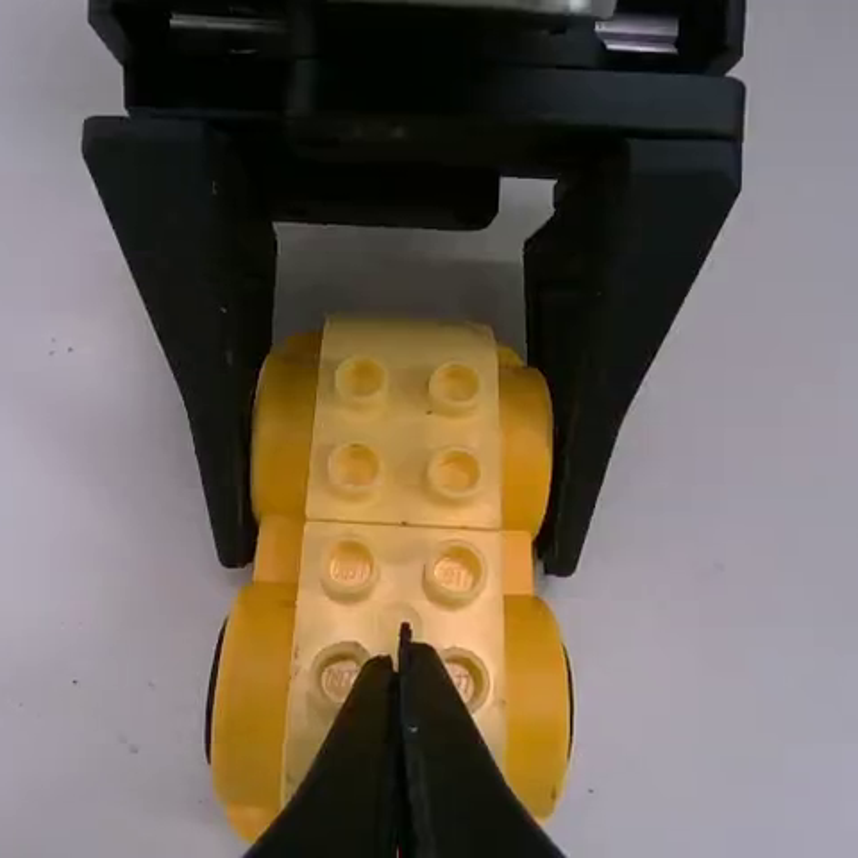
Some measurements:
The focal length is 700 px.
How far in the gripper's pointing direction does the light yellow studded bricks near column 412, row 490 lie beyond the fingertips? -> around 28 mm
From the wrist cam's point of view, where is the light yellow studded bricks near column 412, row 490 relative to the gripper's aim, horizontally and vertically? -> right: 2 mm, then up: 14 mm
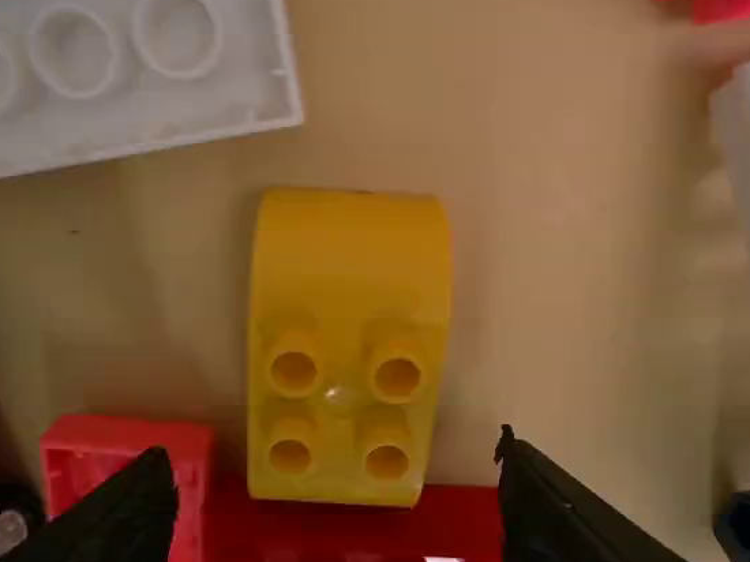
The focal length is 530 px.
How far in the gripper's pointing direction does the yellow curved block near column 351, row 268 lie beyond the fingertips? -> around 8 mm
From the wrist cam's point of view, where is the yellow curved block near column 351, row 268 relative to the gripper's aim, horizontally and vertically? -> right: 2 mm, then up: 36 mm
